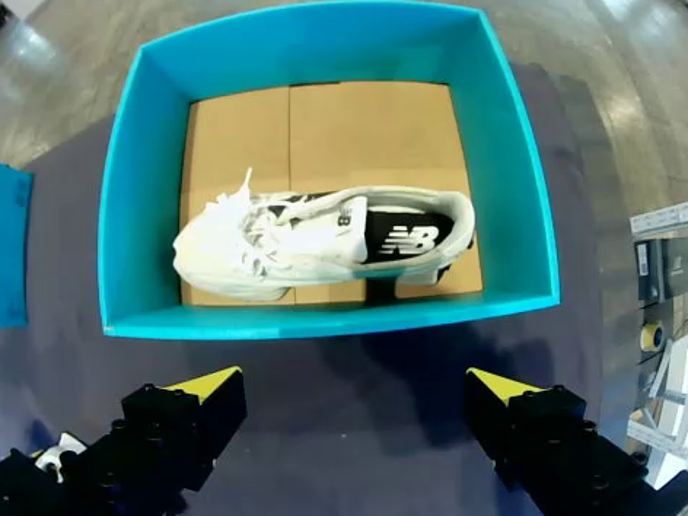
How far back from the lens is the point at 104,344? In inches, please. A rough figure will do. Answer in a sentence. In this image, the depth of the point at 104,344 is roughly 13 inches.
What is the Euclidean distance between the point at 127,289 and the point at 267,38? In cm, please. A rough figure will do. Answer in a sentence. The distance of the point at 127,289 from the point at 267,38 is about 29 centimeters.
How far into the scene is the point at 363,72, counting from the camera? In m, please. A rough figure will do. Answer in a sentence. Seen from the camera, the point at 363,72 lies at a depth of 0.33 meters.
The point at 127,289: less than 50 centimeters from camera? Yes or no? yes
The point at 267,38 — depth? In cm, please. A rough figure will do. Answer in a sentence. Seen from the camera, the point at 267,38 lies at a depth of 26 centimeters.
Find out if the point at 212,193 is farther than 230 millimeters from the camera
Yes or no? yes
